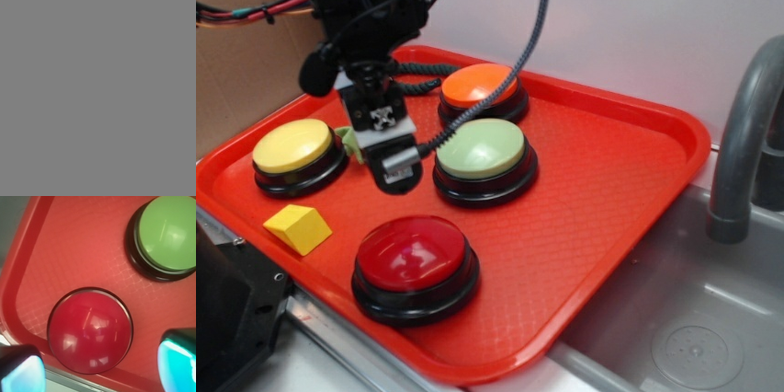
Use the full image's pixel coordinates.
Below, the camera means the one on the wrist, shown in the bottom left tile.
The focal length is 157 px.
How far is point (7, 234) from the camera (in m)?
0.171
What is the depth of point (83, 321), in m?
0.130
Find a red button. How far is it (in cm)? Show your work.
Position in the image: (90, 330)
Edges: (90, 287), (90, 374)
Span in the image = 374 - 287 = 87 px
Real span ≈ 7.6 cm
Depth = focal length × real span / span in the image = 157 × 7.6 / 87 = 13.7 cm
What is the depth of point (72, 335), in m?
0.130
